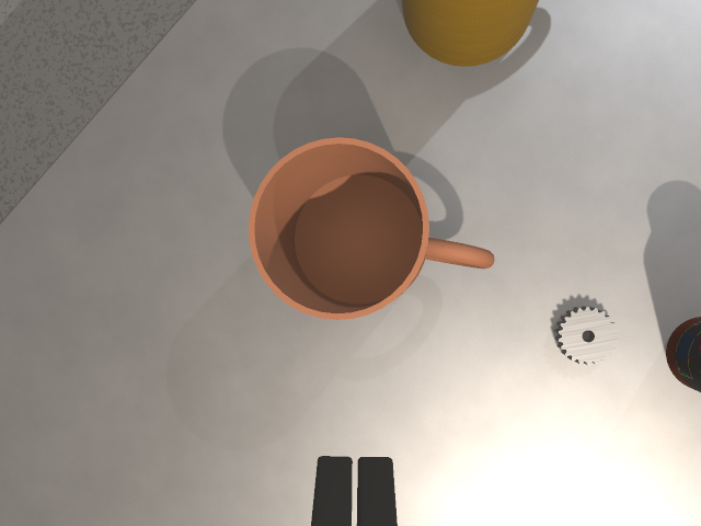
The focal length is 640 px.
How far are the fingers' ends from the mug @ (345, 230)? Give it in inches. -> 12.1 inches.
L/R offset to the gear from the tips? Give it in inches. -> Right by 5.6 inches.
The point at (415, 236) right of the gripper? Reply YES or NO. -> YES.
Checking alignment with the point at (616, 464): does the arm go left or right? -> Right.
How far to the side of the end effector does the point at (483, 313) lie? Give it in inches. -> Right by 3.1 inches.
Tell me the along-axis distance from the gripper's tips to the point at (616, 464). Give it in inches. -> 9.3 inches.
